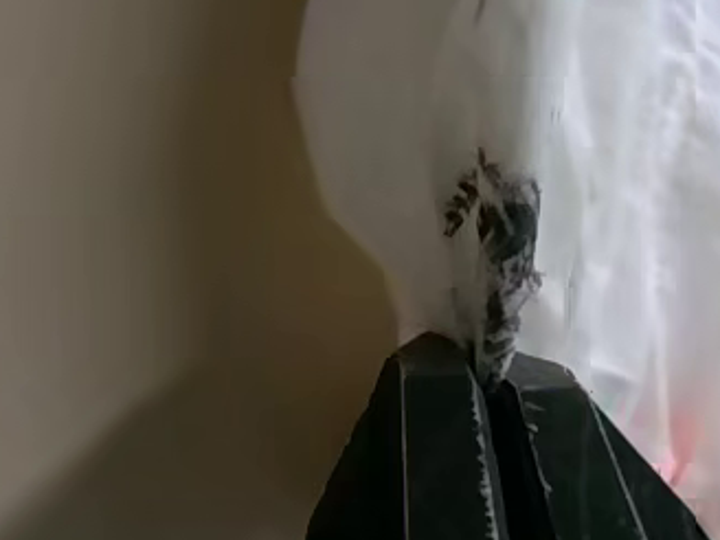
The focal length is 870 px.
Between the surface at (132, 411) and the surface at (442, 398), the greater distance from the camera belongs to the surface at (132, 411).
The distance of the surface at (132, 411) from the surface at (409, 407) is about four centimetres.
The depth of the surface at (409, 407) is seven centimetres.
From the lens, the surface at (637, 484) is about seven centimetres away.
